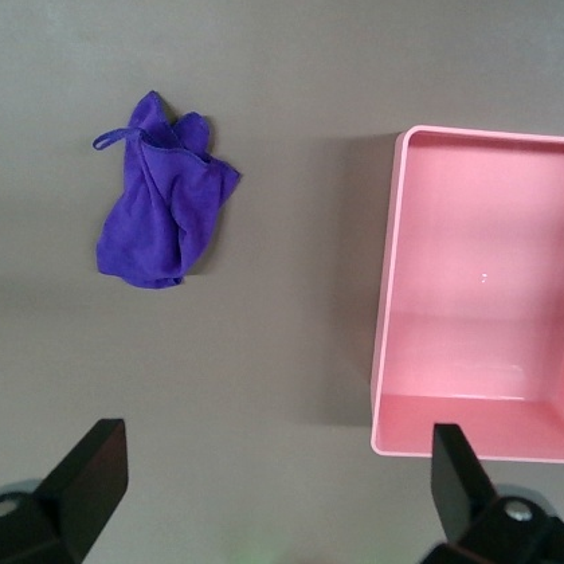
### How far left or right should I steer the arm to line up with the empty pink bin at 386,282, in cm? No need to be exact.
Right by 8 cm

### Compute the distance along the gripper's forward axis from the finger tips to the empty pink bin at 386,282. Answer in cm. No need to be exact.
About 36 cm

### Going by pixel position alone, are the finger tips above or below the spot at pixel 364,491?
Above

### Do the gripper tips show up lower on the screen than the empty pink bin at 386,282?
Yes

